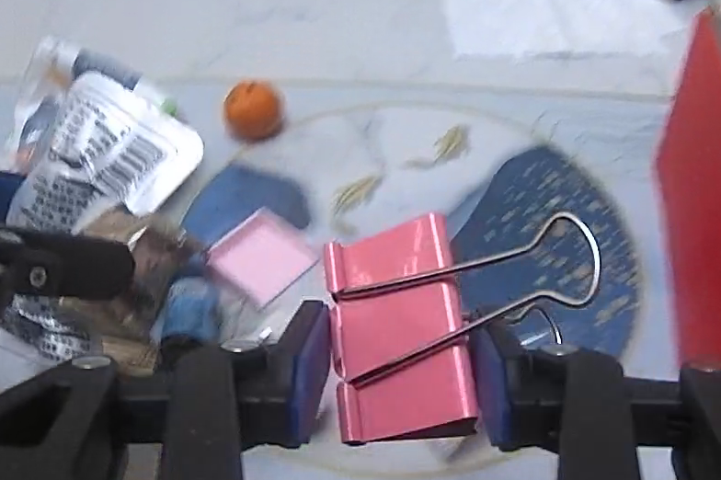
The small orange has a width of 1.5 in.
The estimated depth of the pink metal binder clip from the camera is 5.5 in.
The range from the camera to the small orange is 16.0 in.
Measured in 3D, the distance from the open red cardboard box at x=720, y=230 to the small orange at x=252, y=110 is 10.6 in.
